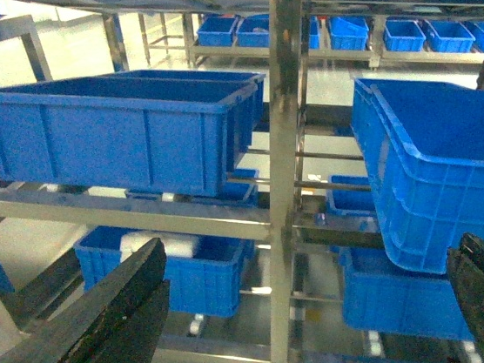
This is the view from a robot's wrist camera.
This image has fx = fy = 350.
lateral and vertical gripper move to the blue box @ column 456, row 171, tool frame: right by 19 centimeters, down by 13 centimeters
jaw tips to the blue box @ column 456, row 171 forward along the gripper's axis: 25 centimeters
